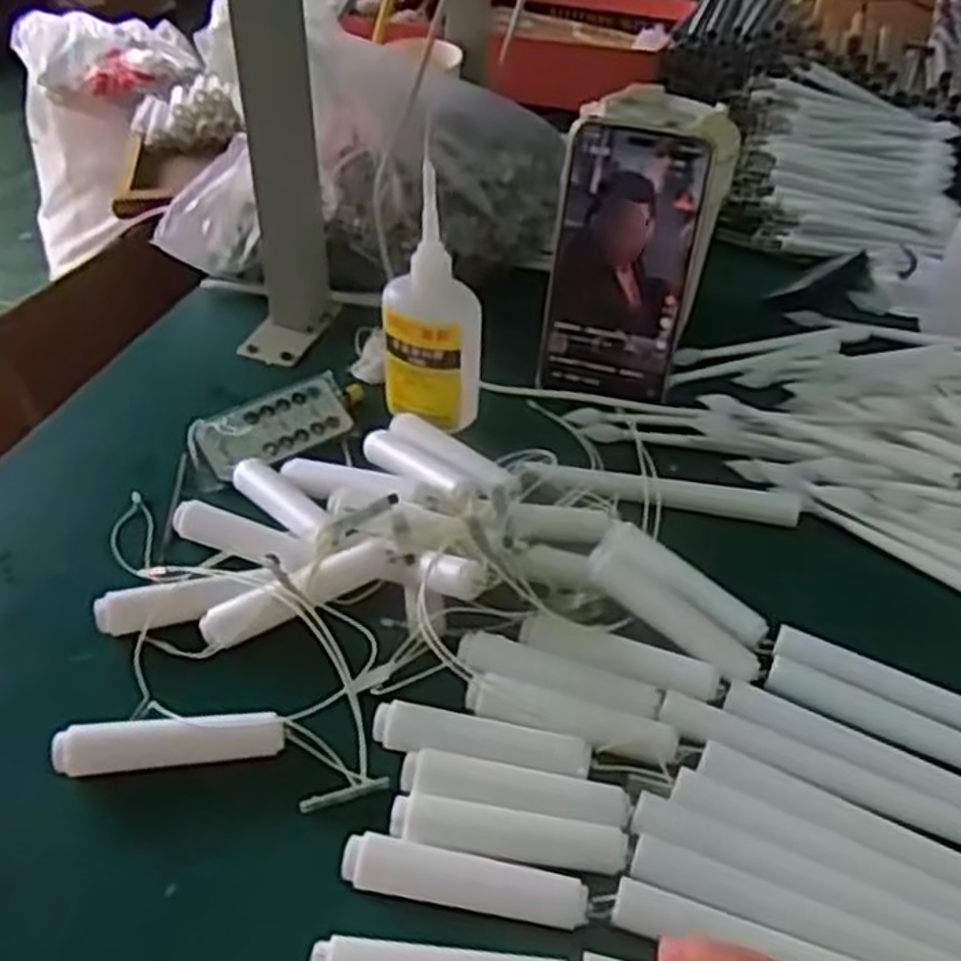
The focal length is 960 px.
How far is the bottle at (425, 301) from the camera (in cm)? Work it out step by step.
Edge pixels: (427, 133), (427, 421)
Real span across the view ≈ 15.8 cm
Span in the image = 421 - 133 = 288 px
Depth = focal length × real span / span in the image = 960 × 15.8 / 288 = 52.7 cm
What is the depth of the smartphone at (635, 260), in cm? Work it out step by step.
Edge pixels: (646, 128), (605, 396)
Real span across the view ≈ 15.5 cm
Span in the image = √((646 - 605)² + (396 - 128)²) = 271 px
Depth = focal length × real span / span in the image = 960 × 15.5 / 271 = 54.9 cm
